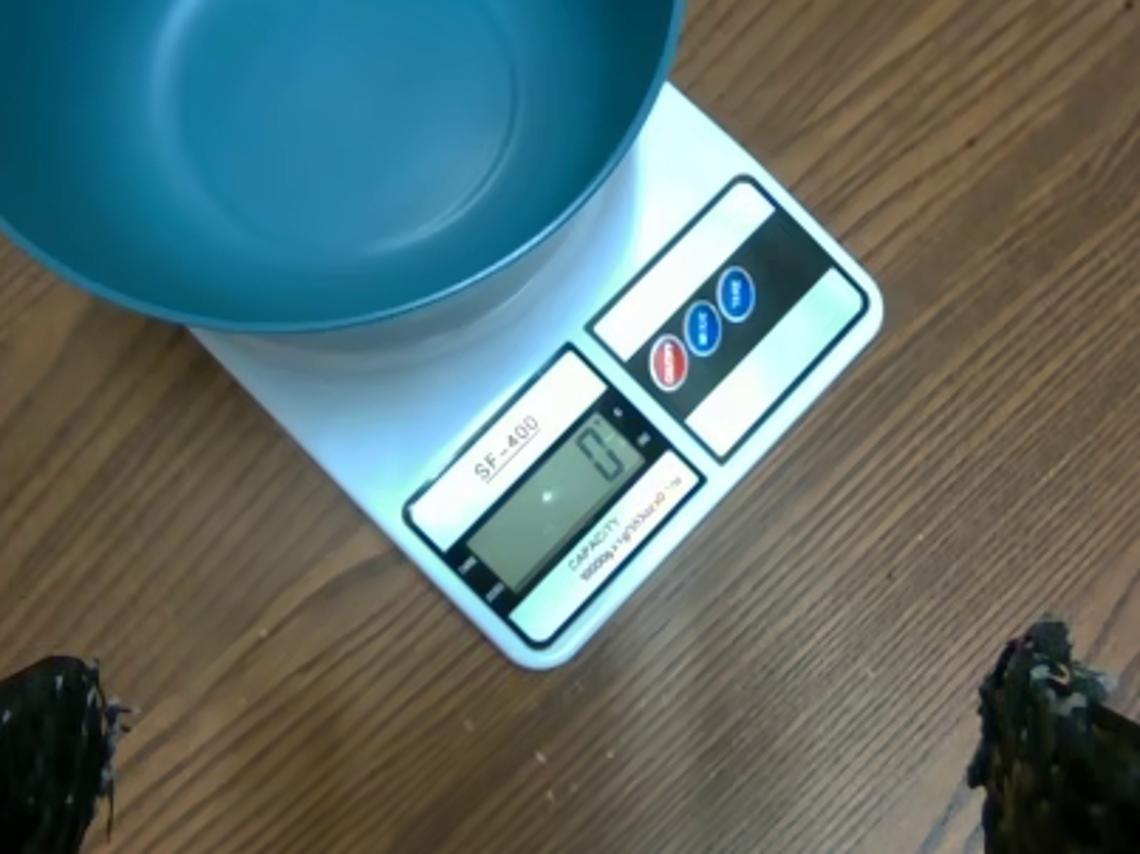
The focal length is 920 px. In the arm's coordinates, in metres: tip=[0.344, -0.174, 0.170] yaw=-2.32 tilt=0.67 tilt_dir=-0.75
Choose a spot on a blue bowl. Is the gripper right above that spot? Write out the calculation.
Blue bowl: pixel (284, 86)
Where the gripper would land: (548, 631)
Offset right in the image ≈ -0.076 m
Offset up in the image ≈ 0.148 m
Image right, in the arm's axes = (cos(yaw), sin(yaw)) = (cos(-2.32), sin(-2.32)) = (-0.681, -0.732)
Image up, in the arm's axes = (-sin(yaw), cos(yaw)) = (0.732, -0.681)
Move = offset right × image right + offset up × image up = -0.076 × (-0.681, -0.732) + 0.148 × (0.732, -0.681) = (0.160, -0.045) m
New position = tip + move = (0.344, -0.174) + (0.160, -0.045) = (0.504, -0.219) m
Distance to move = √(0.160² + (-0.045)²) = 0.166 m
Lined up (within 0.02 m)? 0.166 ≥ 0.02, so no
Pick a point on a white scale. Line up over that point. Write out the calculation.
White scale: pixel (541, 436)
Where the gripper would land: (548, 631)
Offset right in the image ≈ -0.003 m
Offset up in the image ≈ 0.053 m
Image right, in the arm's axes = (cos(yaw), sin(yaw)) = (cos(-2.32), sin(-2.32)) = (-0.681, -0.732)
Image up, in the arm's axes = (-sin(yaw), cos(yaw)) = (0.732, -0.681)
Move = offset right × image right + offset up × image up = -0.003 × (-0.681, -0.732) + 0.053 × (0.732, -0.681) = (0.041, -0.034) m
New position = tip + move = (0.344, -0.174) + (0.041, -0.034) = (0.385, -0.208) m
Distance to move = √(0.041² + (-0.034)²) = 0.053 m
Already lined up (within 0.02 m)? 0.053 ≥ 0.02, so no
